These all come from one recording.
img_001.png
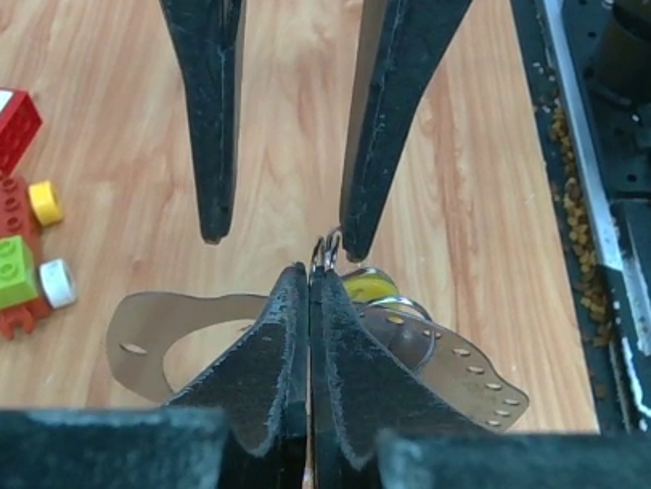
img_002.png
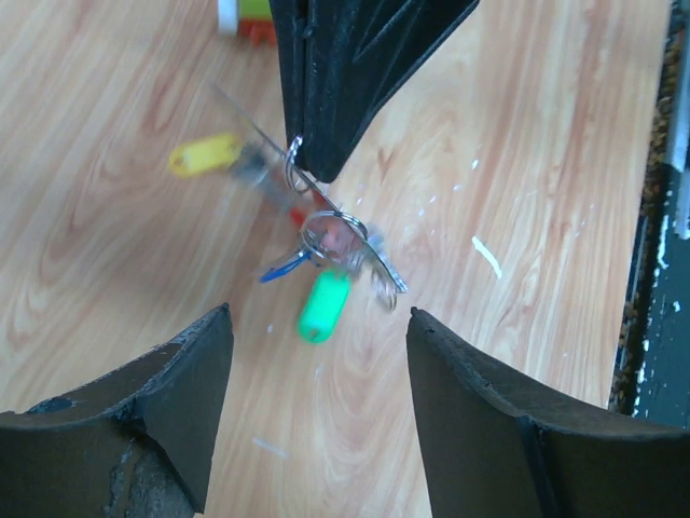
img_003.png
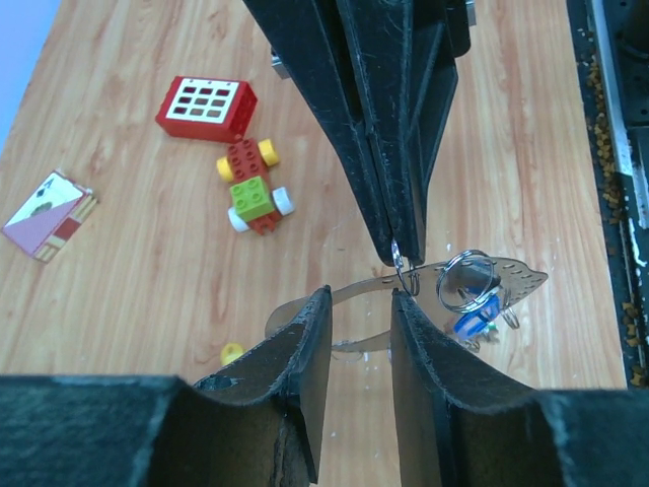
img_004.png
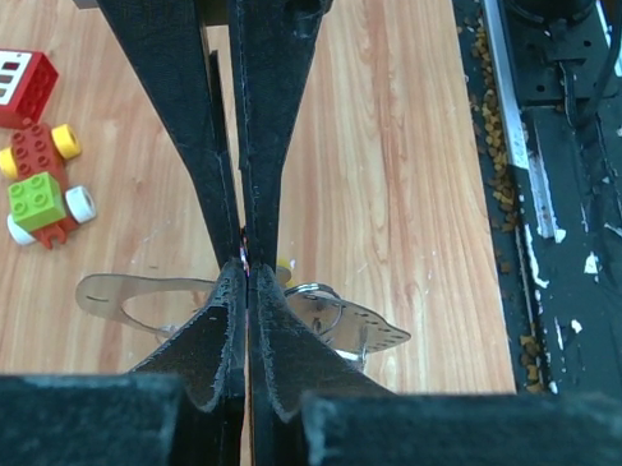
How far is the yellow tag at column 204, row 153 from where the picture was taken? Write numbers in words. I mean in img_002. thirty-one centimetres
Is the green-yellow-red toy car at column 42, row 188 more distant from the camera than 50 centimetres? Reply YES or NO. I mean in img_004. NO
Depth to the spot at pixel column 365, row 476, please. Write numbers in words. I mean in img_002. twenty-eight centimetres
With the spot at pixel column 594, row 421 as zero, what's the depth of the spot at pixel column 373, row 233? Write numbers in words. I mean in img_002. twenty-five centimetres
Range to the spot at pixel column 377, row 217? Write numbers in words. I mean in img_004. forty-one centimetres
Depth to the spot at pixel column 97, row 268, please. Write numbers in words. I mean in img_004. forty centimetres
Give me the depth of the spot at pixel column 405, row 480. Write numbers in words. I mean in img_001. four centimetres
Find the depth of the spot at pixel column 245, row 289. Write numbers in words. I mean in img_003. forty-four centimetres
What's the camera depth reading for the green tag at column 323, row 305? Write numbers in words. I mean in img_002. twenty-nine centimetres
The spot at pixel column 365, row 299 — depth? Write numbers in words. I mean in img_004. thirty-eight centimetres
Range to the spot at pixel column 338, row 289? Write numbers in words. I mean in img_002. thirty centimetres
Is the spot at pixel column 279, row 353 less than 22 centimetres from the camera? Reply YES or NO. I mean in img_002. NO
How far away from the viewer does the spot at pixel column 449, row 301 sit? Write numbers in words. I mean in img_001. forty-one centimetres
